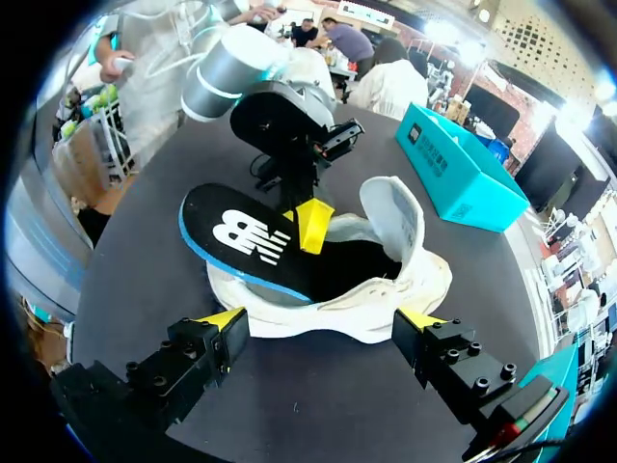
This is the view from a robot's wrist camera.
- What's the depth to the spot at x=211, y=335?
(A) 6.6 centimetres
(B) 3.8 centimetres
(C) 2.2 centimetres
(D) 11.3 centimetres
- (A) 6.6 centimetres
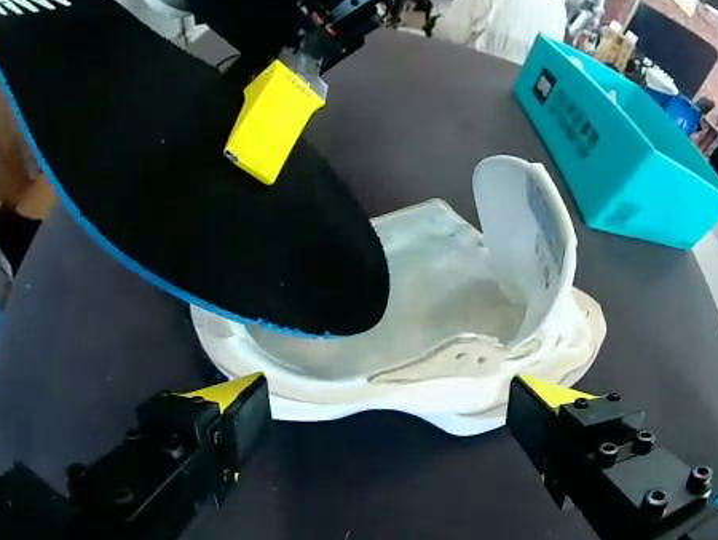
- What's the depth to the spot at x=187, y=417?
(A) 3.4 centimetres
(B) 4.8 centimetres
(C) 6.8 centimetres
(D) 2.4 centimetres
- (C) 6.8 centimetres
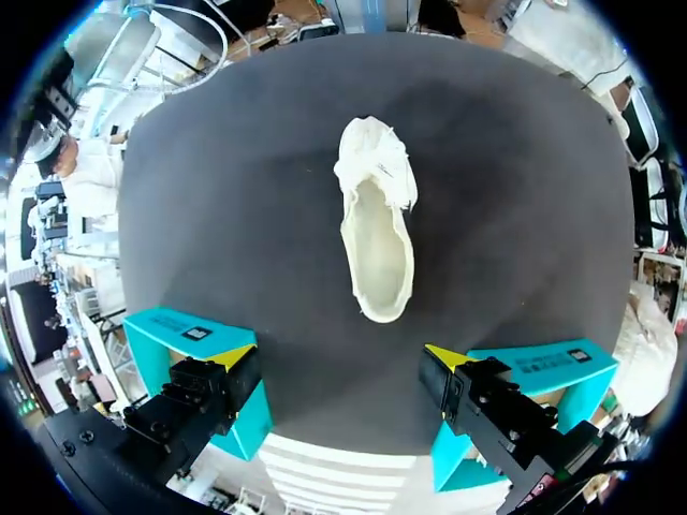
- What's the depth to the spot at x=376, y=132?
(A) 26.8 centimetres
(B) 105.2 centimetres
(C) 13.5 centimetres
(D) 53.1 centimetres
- (A) 26.8 centimetres
